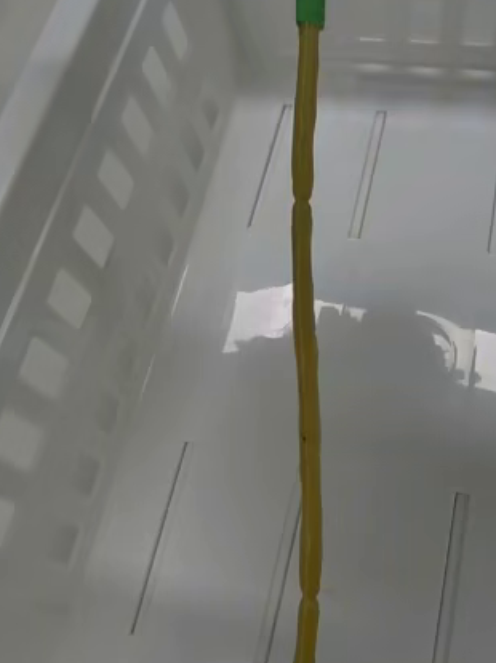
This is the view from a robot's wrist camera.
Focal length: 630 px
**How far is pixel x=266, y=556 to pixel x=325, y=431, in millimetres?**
53 millimetres.

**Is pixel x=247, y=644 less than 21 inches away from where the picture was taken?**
Yes.

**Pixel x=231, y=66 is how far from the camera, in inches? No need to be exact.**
13 inches.

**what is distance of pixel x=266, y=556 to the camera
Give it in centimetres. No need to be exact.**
23 centimetres.

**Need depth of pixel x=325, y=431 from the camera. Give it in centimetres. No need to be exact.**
25 centimetres.

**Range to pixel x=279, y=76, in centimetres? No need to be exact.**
33 centimetres.

